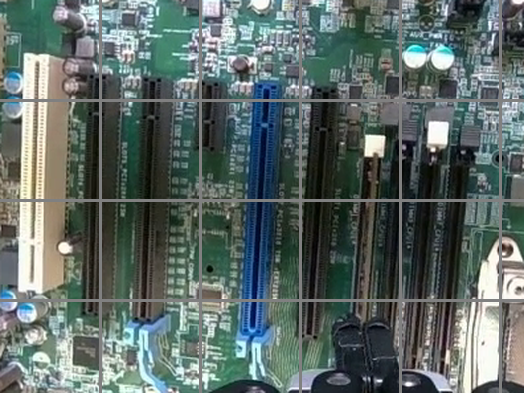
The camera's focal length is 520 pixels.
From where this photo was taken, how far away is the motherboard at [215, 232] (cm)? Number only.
19.8

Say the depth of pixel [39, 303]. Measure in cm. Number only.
21.0

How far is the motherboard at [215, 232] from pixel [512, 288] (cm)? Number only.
10.9

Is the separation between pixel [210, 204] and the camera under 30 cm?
Yes.

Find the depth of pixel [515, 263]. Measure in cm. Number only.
17.6

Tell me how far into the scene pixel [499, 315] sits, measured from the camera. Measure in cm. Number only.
17.9

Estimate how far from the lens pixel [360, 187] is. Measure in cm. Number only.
18.5

